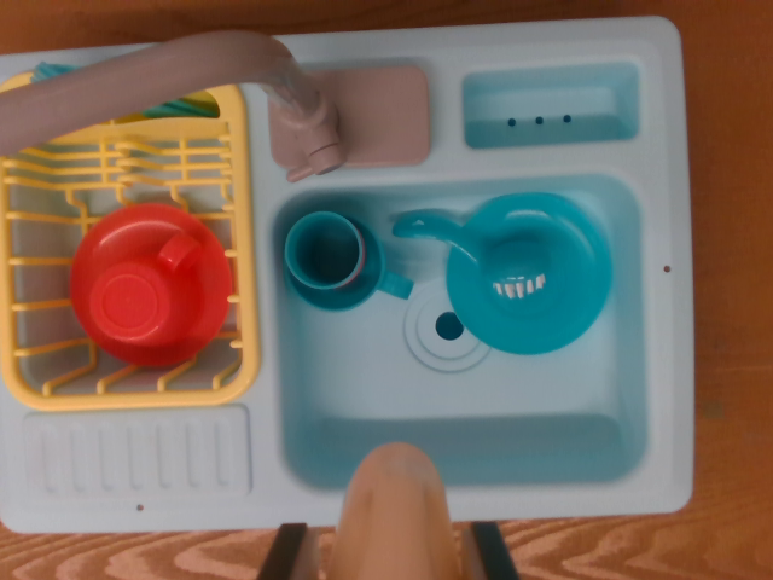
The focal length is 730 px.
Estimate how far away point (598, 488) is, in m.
0.414
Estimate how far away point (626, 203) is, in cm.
41.1
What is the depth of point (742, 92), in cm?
49.2
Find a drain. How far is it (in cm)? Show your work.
Location: (439, 338)
Opposite edges: (412, 350), (458, 319)
Size in the image = sqrt((458 - 412)**2 + (350 - 319)**2) = 55 px
Real size ~ 3.5 cm
Depth = focal length * real size / size in the image = 730 * 3.5 / 55 = 46.5 cm
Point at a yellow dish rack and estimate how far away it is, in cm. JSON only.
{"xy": [60, 186], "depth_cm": 44.4}
